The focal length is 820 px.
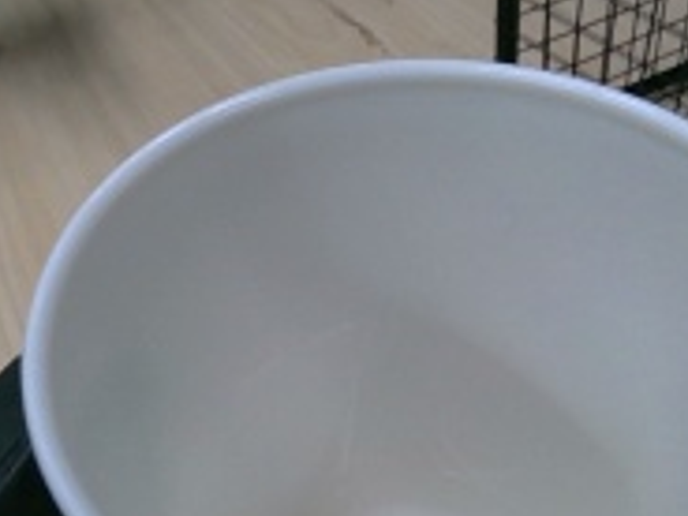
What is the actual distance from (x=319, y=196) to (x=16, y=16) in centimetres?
38.3

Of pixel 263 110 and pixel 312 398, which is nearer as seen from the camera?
pixel 263 110

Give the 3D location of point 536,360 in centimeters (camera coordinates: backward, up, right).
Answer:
(-10.9, -1.4, 2.6)

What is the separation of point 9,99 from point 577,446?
1.070ft

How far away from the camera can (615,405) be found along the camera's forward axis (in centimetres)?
10.0

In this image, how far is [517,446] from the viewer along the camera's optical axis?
12.0 cm

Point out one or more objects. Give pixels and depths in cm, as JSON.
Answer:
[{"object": "cup", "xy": [458, 375], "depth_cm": 11.9}]

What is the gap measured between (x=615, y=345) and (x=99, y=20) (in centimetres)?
37.1

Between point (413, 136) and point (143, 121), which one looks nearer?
point (413, 136)

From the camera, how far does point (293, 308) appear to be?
10.6 cm

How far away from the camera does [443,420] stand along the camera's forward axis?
0.125 metres

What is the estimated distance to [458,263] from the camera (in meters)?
0.106

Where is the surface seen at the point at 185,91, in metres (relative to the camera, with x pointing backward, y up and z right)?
(-0.355, 0.071, -0.068)

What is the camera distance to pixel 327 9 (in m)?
0.396

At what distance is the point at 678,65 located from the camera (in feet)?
1.049

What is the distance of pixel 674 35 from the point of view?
35.0 centimetres

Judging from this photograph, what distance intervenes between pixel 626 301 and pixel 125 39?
0.345 metres

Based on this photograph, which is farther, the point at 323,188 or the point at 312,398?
the point at 312,398
